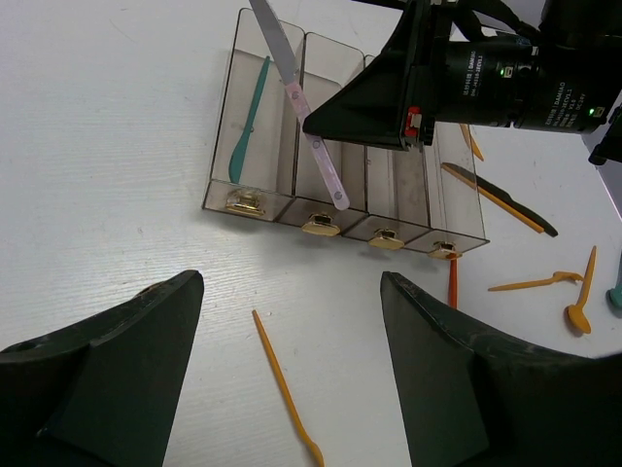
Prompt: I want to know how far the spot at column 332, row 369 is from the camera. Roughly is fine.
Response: Approximately 0.39 m.

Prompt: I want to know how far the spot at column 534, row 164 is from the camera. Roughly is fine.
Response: Approximately 0.62 m.

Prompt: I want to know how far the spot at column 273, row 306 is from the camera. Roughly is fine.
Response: Approximately 0.38 m.

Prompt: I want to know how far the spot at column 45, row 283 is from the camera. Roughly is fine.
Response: Approximately 0.32 m.

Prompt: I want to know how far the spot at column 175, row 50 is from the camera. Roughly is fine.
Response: Approximately 0.44 m.

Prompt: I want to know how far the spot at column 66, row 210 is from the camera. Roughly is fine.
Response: Approximately 0.34 m.

